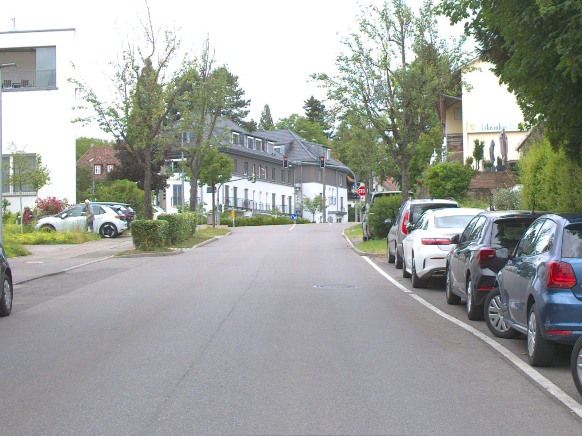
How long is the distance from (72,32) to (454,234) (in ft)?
172

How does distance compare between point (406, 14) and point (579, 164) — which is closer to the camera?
point (579, 164)

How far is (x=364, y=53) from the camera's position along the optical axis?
38944 millimetres

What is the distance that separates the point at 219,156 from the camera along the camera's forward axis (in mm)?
66007

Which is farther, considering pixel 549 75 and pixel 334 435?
pixel 549 75

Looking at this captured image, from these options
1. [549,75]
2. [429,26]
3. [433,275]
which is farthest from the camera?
[429,26]

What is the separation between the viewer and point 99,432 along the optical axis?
8369 mm

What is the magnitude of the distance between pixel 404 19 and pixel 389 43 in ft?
3.19

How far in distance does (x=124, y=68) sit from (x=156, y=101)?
1.70 meters

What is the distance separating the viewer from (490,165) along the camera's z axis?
70080 mm

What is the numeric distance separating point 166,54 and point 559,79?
23242 mm

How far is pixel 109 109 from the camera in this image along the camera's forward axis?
3875 centimetres

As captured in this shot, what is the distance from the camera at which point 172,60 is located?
123 ft

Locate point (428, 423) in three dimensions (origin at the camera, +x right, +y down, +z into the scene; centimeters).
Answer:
(96, 142, 869)

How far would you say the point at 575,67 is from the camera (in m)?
15.8

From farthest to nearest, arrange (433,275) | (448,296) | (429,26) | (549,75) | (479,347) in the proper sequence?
(429,26) → (433,275) → (448,296) → (549,75) → (479,347)

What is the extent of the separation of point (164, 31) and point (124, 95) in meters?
2.43

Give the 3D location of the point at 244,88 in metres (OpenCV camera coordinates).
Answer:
(-2.06, -5.66, 54.79)

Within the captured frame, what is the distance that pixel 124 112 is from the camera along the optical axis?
38.9 meters

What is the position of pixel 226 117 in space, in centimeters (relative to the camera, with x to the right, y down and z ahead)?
(-289, -447, 5591)

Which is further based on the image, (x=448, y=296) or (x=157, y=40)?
(x=157, y=40)

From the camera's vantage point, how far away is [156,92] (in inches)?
1503

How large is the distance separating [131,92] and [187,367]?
27.9 metres
